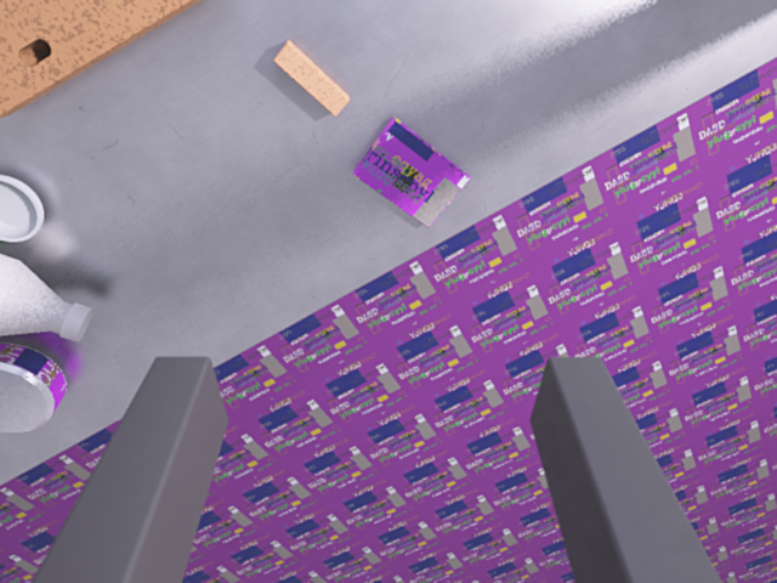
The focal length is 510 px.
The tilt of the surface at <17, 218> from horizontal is 0°.
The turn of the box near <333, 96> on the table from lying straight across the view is 43°.
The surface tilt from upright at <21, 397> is 90°.
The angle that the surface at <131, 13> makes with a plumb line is 90°.
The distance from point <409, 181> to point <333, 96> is 0.091 m.
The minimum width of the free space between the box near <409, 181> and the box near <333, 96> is 0.037 m.
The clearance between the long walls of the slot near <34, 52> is 0.011 m.
